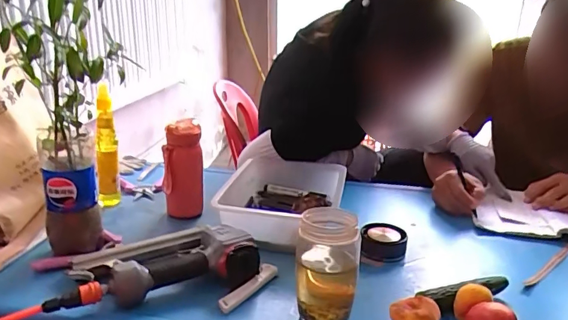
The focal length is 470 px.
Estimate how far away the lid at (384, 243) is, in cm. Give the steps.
Endpoints: (361, 242), (407, 242)
Physical size ≈ 7.4 cm
Apparent size = 407 - 361 = 46 px
Depth = focal length × physical size / apparent size = 470 × 7.4 / 46 = 75.6 cm
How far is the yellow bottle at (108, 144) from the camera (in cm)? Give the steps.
Endpoints: (103, 82), (110, 207)
Physical size ≈ 22.0 cm
Apparent size = √((110 - 103)² + (207 - 82)²) = 125 px
Depth = focal length × physical size / apparent size = 470 × 22.0 / 125 = 82.7 cm
